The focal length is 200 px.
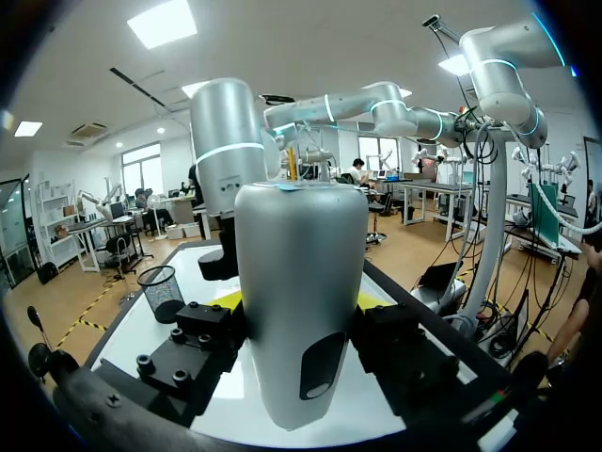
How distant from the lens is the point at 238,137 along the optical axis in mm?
221

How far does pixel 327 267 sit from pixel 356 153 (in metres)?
5.606

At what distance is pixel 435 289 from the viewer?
0.921 meters

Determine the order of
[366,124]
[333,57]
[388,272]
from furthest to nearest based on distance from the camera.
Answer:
[366,124], [333,57], [388,272]

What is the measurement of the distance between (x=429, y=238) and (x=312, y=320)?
10.148 ft

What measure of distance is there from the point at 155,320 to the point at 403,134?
0.845 metres

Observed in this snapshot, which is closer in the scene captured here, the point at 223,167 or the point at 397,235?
the point at 223,167

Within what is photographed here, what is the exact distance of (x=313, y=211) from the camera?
0.216ft

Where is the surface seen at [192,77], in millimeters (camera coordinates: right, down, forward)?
(-1587, -2089, 2037)

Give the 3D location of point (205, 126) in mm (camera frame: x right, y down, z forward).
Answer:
(-121, -119, 212)

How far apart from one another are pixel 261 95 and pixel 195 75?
5.424ft

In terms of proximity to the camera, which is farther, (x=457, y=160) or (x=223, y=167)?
(x=457, y=160)

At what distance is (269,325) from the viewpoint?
0.248 feet

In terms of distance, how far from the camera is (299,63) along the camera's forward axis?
2248 mm

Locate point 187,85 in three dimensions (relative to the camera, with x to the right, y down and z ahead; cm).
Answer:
(-175.5, -209.7, 219.3)

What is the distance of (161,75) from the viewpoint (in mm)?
1643

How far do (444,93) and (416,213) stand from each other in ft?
9.026

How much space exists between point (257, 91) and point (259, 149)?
375.0 cm

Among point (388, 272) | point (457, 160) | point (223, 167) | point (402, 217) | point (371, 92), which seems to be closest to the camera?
point (223, 167)

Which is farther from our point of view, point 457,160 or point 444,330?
point 457,160

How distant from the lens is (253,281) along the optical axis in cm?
7.6

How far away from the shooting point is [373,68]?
228.8cm

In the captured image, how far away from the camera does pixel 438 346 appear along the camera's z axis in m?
0.199
